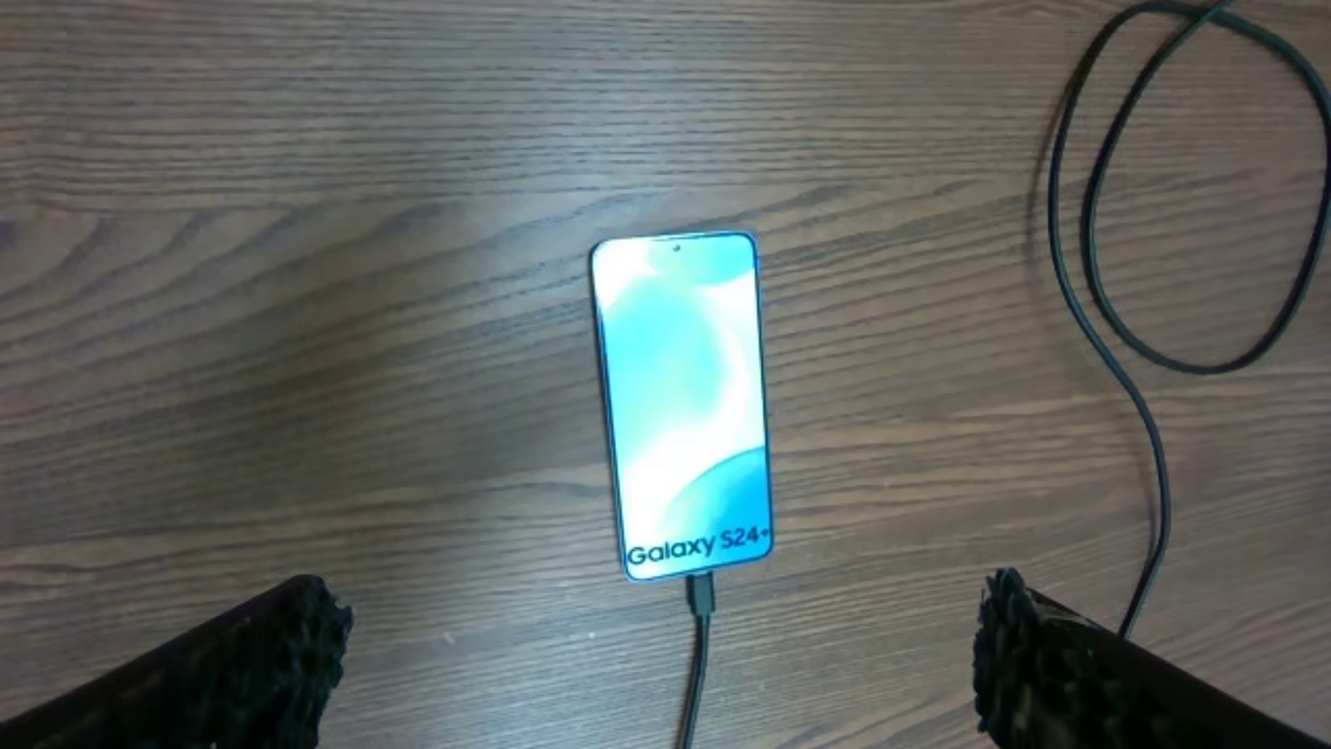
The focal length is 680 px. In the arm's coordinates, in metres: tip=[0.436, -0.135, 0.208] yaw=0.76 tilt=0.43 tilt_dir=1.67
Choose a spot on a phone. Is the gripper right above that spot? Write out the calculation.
Phone: at (672, 281)
Where the gripper would land: (534, 393)
Error right in the picture ≈ 0.060 m
Error up in the picture ≈ 0.049 m
Picture right, in the arm's axes = (cos(yaw), sin(yaw)) = (cos(0.76), sin(0.76)) = (0.725, 0.689)
Picture up, in the arm's axes = (-sin(yaw), cos(yaw)) = (-0.689, 0.725)
Move = error right · picture right + error up · picture up = 0.060 · (0.725, 0.689) + 0.049 · (-0.689, 0.725) = (0.010, 0.077) m
Target = tip + move = (0.436, -0.135) + (0.010, 0.077) = (0.446, -0.058) m
Distance to move = √(0.010² + 0.077²) = 0.078 m
Lined up (within 0.02 m)? 0.078 ≥ 0.02, so no
